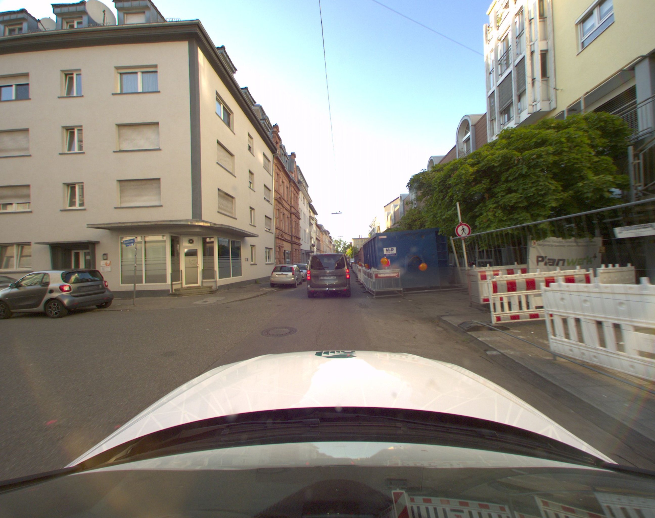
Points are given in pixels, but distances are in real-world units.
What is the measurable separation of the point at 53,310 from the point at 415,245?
12.2 m

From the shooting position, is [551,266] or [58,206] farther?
[58,206]

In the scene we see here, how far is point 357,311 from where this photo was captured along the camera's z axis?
24.1ft

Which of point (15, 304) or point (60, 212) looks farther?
point (60, 212)

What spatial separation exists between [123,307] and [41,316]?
6.75 ft

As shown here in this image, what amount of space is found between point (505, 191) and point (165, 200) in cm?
1373

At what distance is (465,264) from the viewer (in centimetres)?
2249

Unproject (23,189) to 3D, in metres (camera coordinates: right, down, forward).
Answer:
(-15.32, -3.32, 12.17)

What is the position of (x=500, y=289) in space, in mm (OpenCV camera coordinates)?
(3559, 667, 5186)

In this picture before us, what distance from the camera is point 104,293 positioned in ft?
29.7

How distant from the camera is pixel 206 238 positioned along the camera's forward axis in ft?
51.1

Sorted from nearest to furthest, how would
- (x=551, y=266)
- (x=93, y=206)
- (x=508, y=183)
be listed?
1. (x=508, y=183)
2. (x=551, y=266)
3. (x=93, y=206)

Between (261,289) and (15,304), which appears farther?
(261,289)

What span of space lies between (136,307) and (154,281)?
2.80 meters

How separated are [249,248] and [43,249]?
997cm

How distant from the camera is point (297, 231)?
33.7 metres

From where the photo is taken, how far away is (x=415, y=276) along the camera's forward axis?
741cm

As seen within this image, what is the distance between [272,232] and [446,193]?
58.5ft

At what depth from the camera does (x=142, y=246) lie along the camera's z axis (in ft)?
38.5

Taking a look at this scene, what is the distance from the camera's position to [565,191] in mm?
5699

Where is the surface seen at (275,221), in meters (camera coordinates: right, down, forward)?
(-5.59, -3.50, 24.21)

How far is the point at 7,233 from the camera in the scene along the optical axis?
39.7 ft

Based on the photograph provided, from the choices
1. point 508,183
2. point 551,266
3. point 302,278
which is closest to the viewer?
point 508,183
